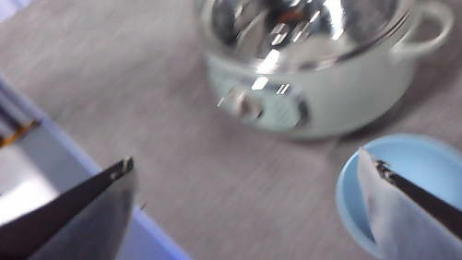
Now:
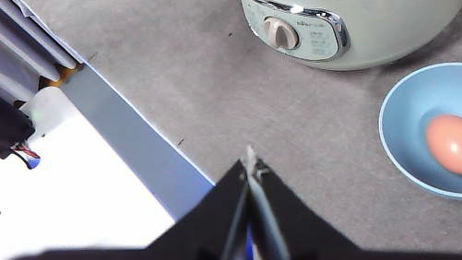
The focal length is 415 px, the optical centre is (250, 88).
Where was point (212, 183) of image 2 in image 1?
[173, 252]
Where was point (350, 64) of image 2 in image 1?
[310, 134]
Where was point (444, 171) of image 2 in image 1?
hidden
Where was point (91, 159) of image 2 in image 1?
hidden
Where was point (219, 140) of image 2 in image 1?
[181, 207]
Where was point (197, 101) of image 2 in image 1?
[161, 167]
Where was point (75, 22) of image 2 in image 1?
[39, 84]
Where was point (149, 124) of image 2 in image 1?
hidden
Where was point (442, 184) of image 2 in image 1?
hidden
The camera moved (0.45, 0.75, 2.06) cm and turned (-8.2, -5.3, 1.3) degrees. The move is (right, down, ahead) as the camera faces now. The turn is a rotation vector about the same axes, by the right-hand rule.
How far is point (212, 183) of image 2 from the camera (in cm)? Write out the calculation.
Same point in image 1: (173, 252)
Lens distortion: small
Corrected for the turn = (173, 252) rotated by (8.2, 5.3, -1.3) degrees = (218, 186)
Shift in x = 218 - 212 = 6 px, too small to triangulate
Depth by eye ~ 43.9 cm
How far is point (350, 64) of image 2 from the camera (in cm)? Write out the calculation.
Same point in image 1: (310, 134)
Lens distortion: small
Corrected for the turn = (310, 134) rotated by (8.2, 5.3, -1.3) degrees = (350, 73)
Shift in y = 73 - 64 = 9 px, too small to triangulate
Depth by eye ~ 41.7 cm
